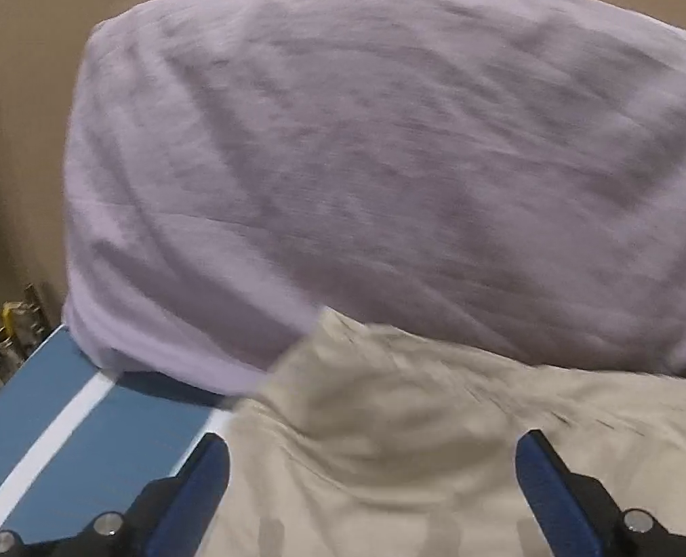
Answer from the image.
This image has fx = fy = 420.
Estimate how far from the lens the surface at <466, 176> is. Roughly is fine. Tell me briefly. The distance from the camera to the surface at <466, 176> is 22 centimeters.
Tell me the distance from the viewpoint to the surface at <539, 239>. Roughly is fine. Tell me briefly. The camera is separated from the surface at <539, 239> by 22 centimeters.
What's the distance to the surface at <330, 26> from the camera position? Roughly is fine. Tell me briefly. The surface at <330, 26> is at a depth of 22 centimeters.
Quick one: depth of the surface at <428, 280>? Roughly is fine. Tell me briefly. The depth of the surface at <428, 280> is 24 centimeters.
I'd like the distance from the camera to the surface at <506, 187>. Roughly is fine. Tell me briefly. The surface at <506, 187> appears at a camera distance of 22 centimeters.
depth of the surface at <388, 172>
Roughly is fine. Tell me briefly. The depth of the surface at <388, 172> is 23 centimeters.
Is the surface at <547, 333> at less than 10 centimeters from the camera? Nope.
